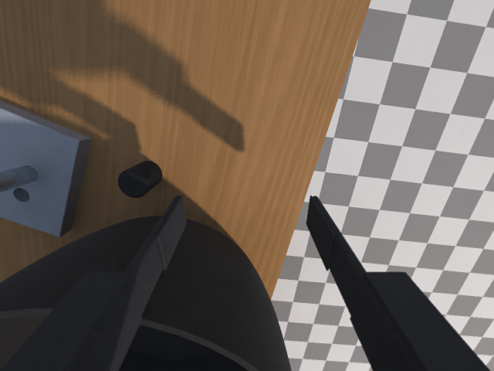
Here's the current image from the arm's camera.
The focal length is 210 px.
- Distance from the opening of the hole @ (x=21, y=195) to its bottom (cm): 0.7 cm
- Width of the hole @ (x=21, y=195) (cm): 1.3 cm
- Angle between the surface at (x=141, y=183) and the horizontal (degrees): 0°
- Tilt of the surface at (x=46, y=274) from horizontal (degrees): 88°
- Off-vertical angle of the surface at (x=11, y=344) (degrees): 7°
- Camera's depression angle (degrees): 71°
